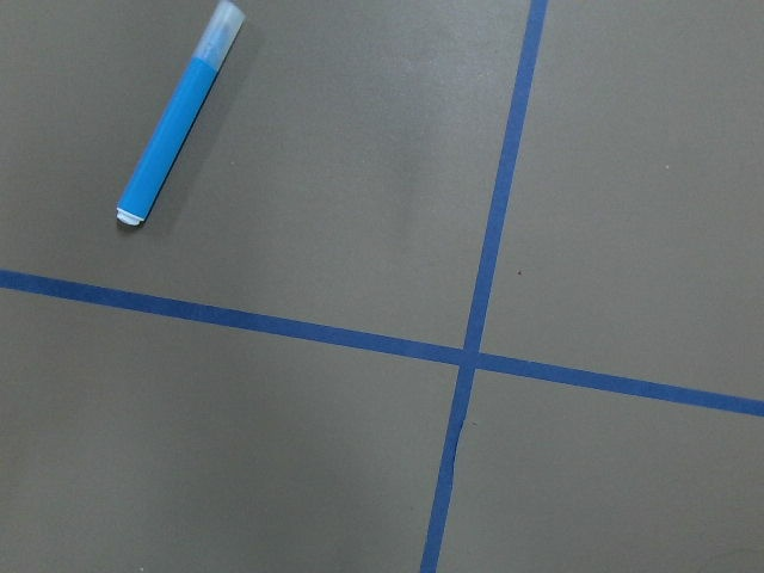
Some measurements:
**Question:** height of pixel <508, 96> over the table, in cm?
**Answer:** It's 0.0 cm up.

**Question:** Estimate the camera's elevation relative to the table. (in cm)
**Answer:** The camera is at 32.4 cm.

